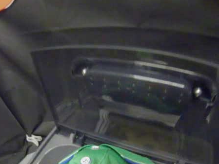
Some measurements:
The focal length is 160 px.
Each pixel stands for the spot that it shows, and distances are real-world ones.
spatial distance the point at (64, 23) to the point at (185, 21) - 0.390 m
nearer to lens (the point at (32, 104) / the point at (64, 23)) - the point at (64, 23)
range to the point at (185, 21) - 0.390 m
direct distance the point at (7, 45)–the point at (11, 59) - 0.093 m
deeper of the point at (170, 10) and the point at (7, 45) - the point at (7, 45)
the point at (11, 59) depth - 0.662 m
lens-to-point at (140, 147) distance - 0.262 m
